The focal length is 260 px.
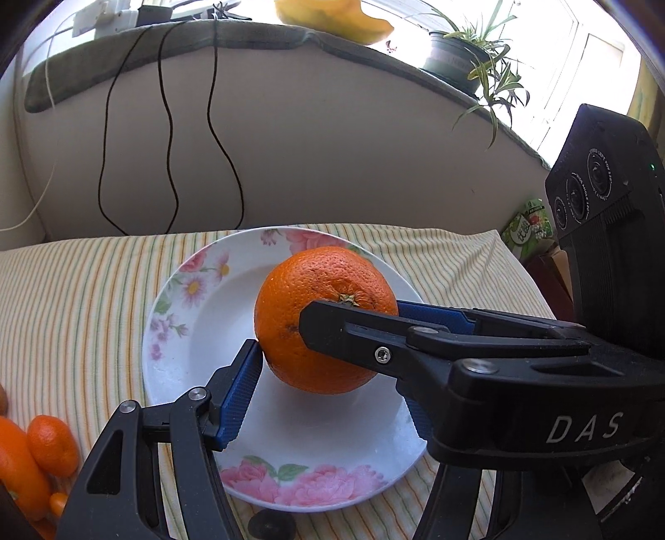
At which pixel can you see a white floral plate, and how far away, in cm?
(183,332), 12.2 cm

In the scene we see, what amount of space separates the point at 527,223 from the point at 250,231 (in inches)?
30.51

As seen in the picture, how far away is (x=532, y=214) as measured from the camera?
564 mm

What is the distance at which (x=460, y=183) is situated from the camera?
469mm

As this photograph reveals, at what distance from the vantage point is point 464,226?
0.595 m

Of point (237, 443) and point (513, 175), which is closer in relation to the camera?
point (237, 443)

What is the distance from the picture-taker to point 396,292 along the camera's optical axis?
0.584ft

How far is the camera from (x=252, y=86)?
9.32 inches

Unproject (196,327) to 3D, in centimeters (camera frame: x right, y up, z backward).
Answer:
(-7.5, -3.0, -13.0)

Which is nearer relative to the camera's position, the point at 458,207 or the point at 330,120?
the point at 330,120

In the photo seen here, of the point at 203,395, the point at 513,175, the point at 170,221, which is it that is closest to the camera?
the point at 203,395

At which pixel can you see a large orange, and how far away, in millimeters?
(313,280), 102 millimeters

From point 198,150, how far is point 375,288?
301mm

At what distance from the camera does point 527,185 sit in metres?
0.520

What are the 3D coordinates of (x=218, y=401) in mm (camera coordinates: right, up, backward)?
(-35, -40, -68)

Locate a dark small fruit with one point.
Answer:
(270,525)

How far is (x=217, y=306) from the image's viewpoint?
0.146 metres

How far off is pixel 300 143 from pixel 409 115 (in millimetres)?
177

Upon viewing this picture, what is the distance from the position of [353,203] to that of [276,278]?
0.367 m

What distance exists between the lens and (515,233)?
62.0cm
